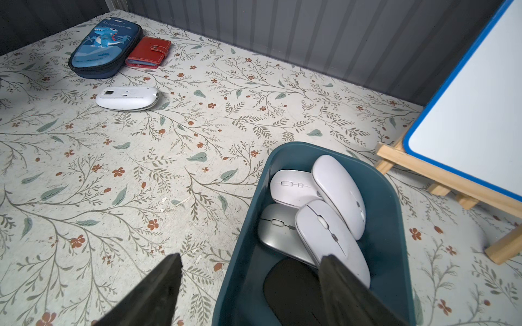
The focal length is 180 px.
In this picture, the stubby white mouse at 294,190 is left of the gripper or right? right
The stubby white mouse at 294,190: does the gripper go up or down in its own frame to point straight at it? down
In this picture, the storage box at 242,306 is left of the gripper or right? left
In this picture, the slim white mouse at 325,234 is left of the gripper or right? right
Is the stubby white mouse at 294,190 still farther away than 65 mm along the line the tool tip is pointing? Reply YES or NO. YES
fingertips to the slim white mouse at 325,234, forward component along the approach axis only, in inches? 3.5
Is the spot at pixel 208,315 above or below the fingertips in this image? below
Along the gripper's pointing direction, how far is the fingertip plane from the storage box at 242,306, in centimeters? 5.2
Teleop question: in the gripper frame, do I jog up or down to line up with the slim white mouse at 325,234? down
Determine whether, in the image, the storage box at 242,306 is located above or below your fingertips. below
